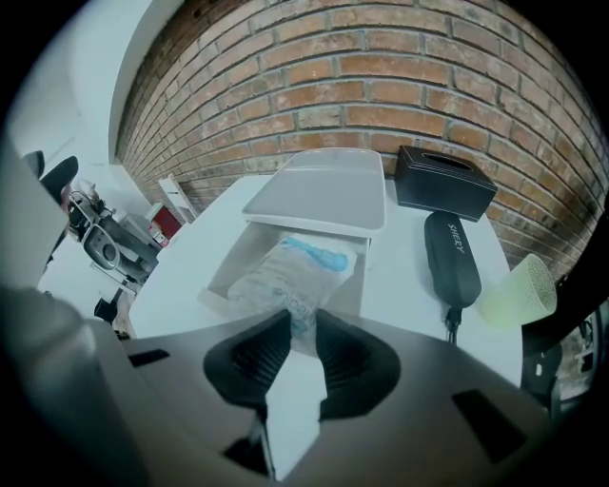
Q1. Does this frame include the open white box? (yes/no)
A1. yes

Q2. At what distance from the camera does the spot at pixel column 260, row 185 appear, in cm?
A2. Around 43.8 cm.

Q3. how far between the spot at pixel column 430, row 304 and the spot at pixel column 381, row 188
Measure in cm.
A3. It's about 17.3 cm.

